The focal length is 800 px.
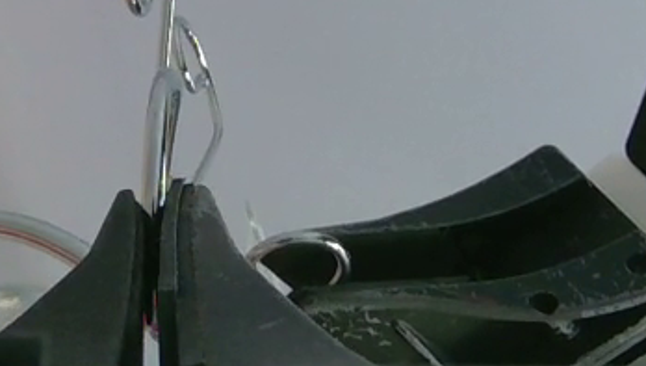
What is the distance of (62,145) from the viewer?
711 mm

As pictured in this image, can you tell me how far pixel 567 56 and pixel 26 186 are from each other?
50.6cm

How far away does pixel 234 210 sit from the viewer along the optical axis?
76.7 cm

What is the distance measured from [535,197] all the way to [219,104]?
1.486ft

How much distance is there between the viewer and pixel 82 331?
80 millimetres

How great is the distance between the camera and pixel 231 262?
0.106 metres

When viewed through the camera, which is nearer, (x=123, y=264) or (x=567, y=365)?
(x=567, y=365)

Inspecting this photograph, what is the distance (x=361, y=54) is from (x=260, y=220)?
0.182 metres

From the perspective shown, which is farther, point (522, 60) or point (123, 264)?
point (522, 60)

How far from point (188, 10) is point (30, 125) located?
0.179 metres

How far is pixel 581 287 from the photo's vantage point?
27.4 cm

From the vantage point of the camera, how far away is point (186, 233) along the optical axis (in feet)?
0.385

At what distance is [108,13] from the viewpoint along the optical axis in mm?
673

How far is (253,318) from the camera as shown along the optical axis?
0.286 feet

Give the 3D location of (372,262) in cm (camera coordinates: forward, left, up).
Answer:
(28.8, -1.5, -2.7)

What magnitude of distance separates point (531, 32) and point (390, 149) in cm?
16.1

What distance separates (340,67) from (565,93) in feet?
0.681

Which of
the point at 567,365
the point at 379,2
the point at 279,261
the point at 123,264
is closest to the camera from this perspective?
the point at 567,365

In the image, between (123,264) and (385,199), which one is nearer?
(123,264)

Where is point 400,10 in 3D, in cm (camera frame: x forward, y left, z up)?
(71.9, -6.5, 15.2)

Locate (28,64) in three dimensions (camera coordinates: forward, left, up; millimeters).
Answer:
(676, 261, 104)

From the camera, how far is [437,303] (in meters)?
0.261

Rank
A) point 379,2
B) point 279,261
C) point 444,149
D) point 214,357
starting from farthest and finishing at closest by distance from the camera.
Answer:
point 444,149
point 379,2
point 279,261
point 214,357
